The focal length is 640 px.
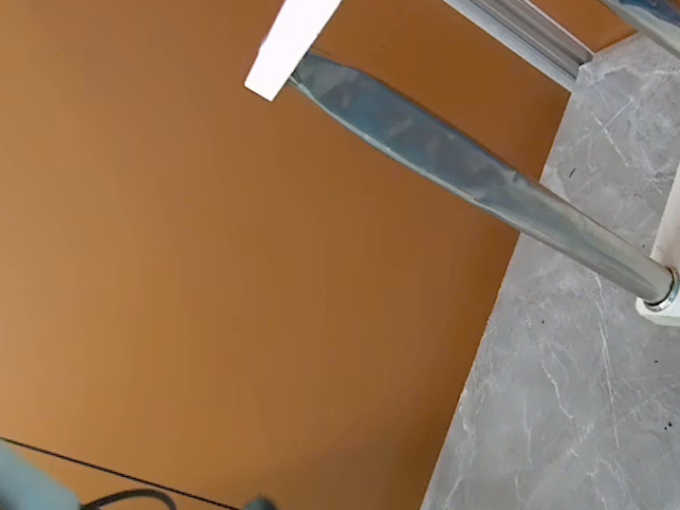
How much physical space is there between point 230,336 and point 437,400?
0.809ft

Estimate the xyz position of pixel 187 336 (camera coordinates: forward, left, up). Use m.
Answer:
(0.689, 0.147, -0.078)

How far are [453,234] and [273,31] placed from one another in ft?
1.73

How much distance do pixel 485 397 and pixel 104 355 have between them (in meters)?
0.38

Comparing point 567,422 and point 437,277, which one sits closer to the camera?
point 567,422

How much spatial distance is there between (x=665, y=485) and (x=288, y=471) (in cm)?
41.6

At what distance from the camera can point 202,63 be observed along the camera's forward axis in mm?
698

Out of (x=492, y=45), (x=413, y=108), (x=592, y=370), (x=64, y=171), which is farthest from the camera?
(x=492, y=45)

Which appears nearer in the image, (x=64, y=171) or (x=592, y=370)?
(x=592, y=370)

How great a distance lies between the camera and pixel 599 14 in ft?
2.39

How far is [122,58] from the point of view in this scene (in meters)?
0.68

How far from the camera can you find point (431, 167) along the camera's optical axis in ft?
1.15

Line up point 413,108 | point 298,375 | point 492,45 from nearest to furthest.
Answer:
1. point 413,108
2. point 298,375
3. point 492,45

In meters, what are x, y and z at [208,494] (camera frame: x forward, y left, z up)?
(0.692, 0.128, -0.231)

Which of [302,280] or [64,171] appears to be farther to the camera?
[302,280]

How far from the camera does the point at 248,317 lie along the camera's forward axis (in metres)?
0.70

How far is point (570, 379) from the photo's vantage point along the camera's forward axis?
546 mm

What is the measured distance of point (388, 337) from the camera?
2.428ft

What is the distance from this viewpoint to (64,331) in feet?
2.18

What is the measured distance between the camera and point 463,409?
2.318 feet

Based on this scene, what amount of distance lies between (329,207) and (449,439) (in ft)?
0.91

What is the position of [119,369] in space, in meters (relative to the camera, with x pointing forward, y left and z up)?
(0.674, 0.206, -0.105)

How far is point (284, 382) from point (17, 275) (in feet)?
0.86
